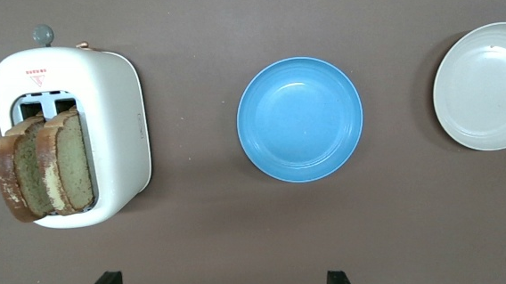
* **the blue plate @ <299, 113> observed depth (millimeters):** 562
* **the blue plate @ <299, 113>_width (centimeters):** 19.9
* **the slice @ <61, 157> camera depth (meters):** 0.364
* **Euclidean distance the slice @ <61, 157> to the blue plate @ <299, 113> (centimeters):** 35.1
